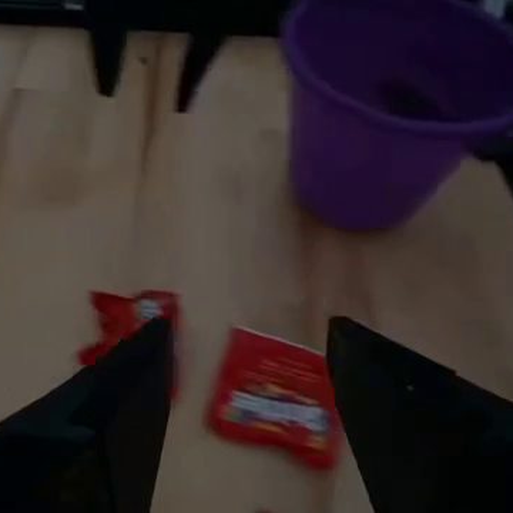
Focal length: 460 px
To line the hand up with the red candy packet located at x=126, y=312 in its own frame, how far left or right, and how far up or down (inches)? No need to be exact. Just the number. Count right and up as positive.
(-3, -3)

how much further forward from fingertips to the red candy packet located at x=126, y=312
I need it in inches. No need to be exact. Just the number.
7

